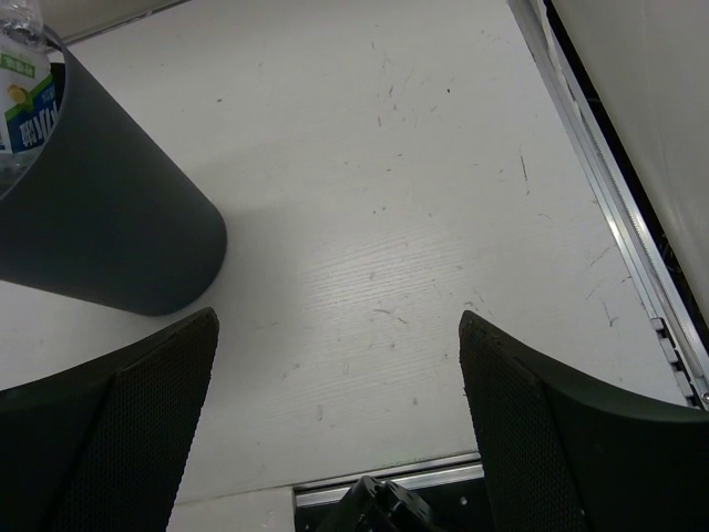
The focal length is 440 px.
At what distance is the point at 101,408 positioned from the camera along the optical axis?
0.269ft

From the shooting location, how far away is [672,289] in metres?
0.40

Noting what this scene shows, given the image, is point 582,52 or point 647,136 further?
point 582,52

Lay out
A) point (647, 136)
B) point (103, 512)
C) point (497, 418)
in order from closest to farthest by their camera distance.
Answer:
1. point (103, 512)
2. point (497, 418)
3. point (647, 136)

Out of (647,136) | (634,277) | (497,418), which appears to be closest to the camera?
(497,418)

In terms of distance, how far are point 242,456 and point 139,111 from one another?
49.0 cm

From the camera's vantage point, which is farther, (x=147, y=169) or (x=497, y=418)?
(x=147, y=169)

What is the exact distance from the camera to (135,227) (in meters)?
0.35

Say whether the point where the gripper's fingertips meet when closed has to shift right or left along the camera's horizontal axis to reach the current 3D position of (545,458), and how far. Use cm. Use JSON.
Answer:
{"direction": "right", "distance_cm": 4.2}

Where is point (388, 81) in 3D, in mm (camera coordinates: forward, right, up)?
(527, 41, 233)

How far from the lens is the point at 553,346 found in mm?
390

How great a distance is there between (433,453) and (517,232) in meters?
0.23

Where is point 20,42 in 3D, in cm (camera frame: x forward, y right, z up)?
(27.7, -21.5, 14.8)

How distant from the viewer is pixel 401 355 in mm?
418

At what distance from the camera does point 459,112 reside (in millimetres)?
490

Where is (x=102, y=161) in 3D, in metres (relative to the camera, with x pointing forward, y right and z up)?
(0.300, -0.176, 0.078)

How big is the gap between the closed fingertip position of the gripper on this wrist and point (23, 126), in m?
0.27

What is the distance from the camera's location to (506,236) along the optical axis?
1.416 feet

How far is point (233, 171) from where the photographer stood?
0.54 m

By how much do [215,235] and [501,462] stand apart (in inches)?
16.83

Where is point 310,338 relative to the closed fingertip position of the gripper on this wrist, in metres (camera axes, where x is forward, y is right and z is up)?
(0.295, -0.039, -0.051)

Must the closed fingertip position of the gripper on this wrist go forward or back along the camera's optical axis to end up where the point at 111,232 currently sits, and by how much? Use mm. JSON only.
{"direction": "forward", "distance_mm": 181}

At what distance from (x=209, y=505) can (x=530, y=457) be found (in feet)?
1.35

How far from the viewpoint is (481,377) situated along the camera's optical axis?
121 mm

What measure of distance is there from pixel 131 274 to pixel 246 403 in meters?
0.17

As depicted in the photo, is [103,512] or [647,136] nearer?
[103,512]

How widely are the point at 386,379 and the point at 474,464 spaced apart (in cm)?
10.6
